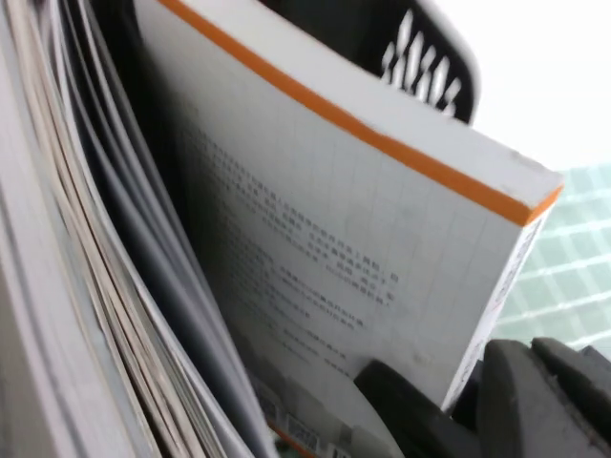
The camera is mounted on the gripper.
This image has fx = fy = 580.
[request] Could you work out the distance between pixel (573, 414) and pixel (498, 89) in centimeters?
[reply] 49.3
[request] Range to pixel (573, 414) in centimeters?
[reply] 8.4
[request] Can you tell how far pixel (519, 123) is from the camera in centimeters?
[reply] 59.4
